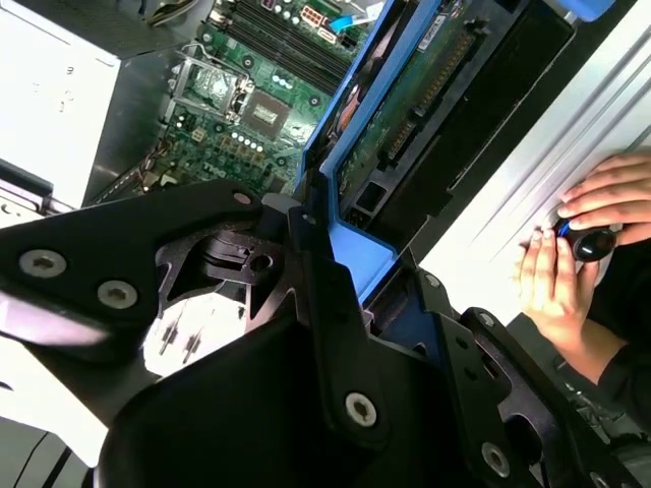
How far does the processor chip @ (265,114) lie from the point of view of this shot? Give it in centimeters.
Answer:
42.2 centimeters
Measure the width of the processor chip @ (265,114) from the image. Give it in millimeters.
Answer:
41 millimeters
